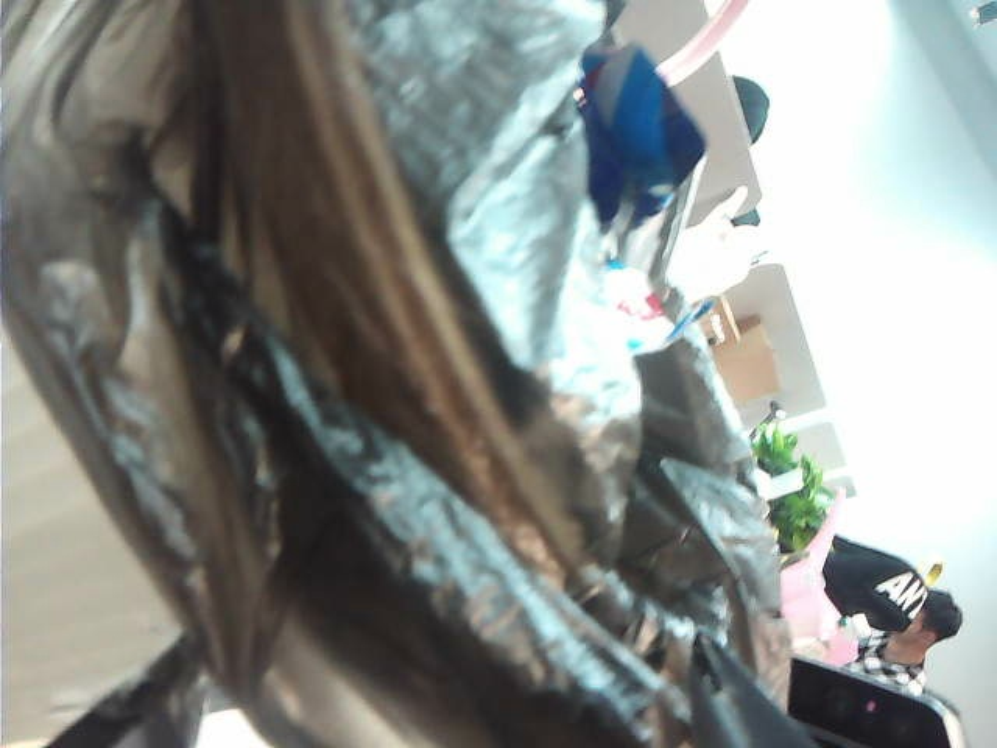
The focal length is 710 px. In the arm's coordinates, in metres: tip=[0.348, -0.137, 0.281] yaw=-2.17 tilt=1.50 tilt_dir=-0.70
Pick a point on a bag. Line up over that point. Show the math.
Bag: pixel (391, 391)
Going straight down, the gripper lands at: (442, 659)
Error right in the image ~ -0.026 m
Error up in the image ~ 0.024 m
Image right, in the arm's axes = (cos(yaw), sin(yaw)) = (cos(-2.17), sin(-2.17)) = (-0.564, -0.826)
Image up, in the arm's axes = (-sin(yaw), cos(yaw)) = (0.826, -0.564)
Move = error right * image right + error up * image up = -0.026 * (-0.564, -0.826) + 0.024 * (0.826, -0.564) = (0.034, 0.008) m
Goal = tip + move = (0.348, -0.137) + (0.034, 0.008) = (0.382, -0.129) m
Distance to move = sqrt(0.034**2 + 0.008**2) = 0.035 m
Already lined up (within 0.02 m)? 0.035 >= 0.02, so no
